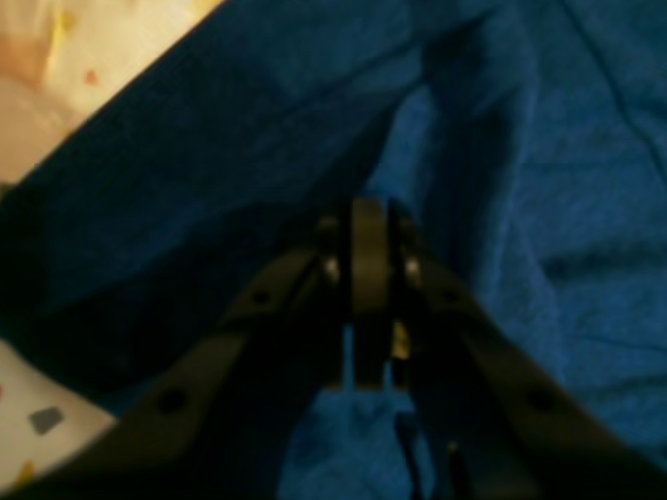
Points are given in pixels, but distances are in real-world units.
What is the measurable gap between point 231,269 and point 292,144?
43mm

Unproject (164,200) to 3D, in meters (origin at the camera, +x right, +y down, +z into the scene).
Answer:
(-0.050, -0.015, 0.136)

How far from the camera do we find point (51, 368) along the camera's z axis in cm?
13.4

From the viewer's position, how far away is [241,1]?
135 mm

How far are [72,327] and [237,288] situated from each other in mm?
47

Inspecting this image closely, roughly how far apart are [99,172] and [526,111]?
136 millimetres

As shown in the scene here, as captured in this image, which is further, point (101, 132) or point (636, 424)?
point (636, 424)

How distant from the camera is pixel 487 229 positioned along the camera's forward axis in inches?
5.85

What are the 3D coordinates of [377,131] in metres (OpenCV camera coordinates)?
(0.014, -0.038, 0.145)

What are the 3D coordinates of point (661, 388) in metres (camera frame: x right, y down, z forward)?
(0.135, 0.057, 0.176)

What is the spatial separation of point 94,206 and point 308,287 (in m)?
0.08

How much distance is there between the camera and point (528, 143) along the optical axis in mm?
153

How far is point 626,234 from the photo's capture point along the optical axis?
167mm

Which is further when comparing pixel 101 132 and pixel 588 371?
pixel 588 371

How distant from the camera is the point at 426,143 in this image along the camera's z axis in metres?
0.15

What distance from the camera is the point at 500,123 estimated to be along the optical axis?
0.15 meters

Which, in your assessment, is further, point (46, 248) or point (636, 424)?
point (636, 424)

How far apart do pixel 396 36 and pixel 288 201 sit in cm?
6.3

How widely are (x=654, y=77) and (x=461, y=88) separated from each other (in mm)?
78

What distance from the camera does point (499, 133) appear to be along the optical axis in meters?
0.15

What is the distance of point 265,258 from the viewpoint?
5.59 inches
